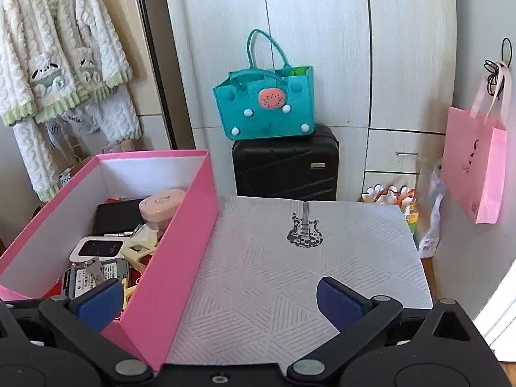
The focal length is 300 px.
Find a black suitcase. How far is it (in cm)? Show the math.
Position in the image: (298, 167)
Edge pixels: (233, 164), (338, 162)
Size in the image = √((338 - 233)² + (164 - 162)²) = 105 px
Actual size ≈ 34.7 cm
Depth = focal length · actual size / size in the image = 300 · 34.7 / 105 = 99.1 cm
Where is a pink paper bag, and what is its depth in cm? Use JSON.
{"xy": [473, 183], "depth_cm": 60.4}
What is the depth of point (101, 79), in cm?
107.2
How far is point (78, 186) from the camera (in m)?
0.437
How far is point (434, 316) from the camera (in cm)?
6.8
